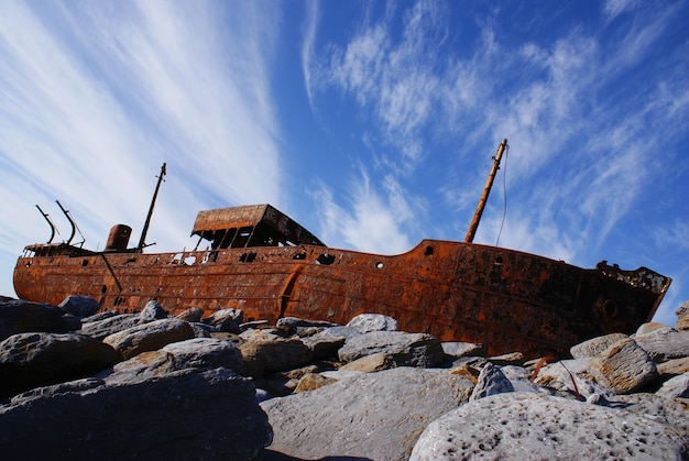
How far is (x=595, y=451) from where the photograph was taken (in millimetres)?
1852

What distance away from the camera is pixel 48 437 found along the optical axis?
168cm

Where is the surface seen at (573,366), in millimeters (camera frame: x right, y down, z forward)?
(2130, 1267, 4355)

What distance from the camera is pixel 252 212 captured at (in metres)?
13.1

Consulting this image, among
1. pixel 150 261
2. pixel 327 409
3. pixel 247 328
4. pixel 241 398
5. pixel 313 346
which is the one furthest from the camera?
pixel 150 261

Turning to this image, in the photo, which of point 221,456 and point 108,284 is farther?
point 108,284

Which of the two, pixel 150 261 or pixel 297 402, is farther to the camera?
pixel 150 261

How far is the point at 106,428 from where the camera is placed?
181cm

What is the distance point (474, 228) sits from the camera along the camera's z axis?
10.3 m

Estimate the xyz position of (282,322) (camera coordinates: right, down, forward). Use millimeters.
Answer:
(-962, 1430, 7258)

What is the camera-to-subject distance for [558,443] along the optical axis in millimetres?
1917

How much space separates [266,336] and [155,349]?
1442 mm

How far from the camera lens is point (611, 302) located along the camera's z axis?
26.1 ft

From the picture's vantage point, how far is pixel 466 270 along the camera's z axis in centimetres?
834

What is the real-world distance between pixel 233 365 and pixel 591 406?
251cm

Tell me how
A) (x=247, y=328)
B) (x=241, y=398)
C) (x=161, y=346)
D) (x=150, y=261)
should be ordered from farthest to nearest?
(x=150, y=261) > (x=247, y=328) > (x=161, y=346) > (x=241, y=398)

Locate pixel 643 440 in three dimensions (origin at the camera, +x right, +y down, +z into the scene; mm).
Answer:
(1205, 848, 1893)

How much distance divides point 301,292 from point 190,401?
7.81m

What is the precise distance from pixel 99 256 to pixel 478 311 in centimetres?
1334

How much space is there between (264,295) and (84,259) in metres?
9.77

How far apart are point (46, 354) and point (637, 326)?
8439mm

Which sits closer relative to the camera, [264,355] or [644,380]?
[644,380]

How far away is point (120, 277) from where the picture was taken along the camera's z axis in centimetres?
1489
